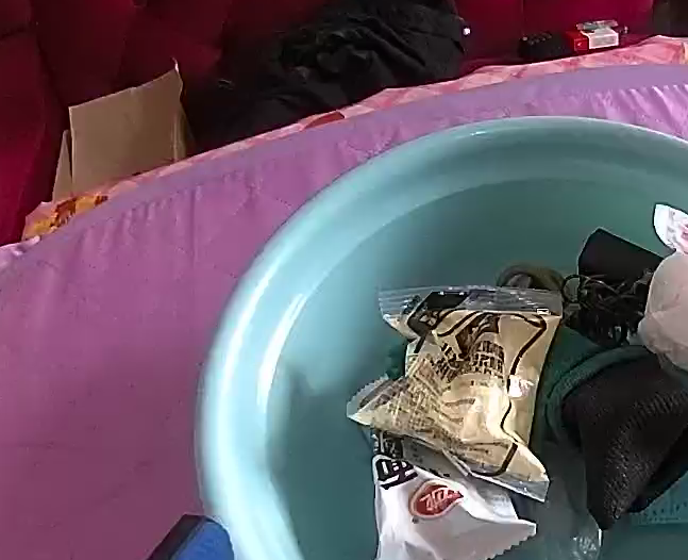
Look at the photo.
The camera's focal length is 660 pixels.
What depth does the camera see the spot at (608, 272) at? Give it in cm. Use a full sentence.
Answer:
From the lens, the spot at (608, 272) is about 29.2 cm away.
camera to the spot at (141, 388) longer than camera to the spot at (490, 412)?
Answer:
yep
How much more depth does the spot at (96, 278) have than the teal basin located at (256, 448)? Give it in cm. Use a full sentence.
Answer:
How much farther the spot at (96, 278) is than the teal basin located at (256, 448) from the camera: 17.9 cm.
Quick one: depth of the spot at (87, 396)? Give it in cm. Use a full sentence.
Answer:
Seen from the camera, the spot at (87, 396) lies at a depth of 37.0 cm.
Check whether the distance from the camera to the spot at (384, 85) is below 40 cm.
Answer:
nope
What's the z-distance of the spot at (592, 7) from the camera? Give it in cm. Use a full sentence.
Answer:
In camera coordinates, the spot at (592, 7) has a depth of 106.5 cm.
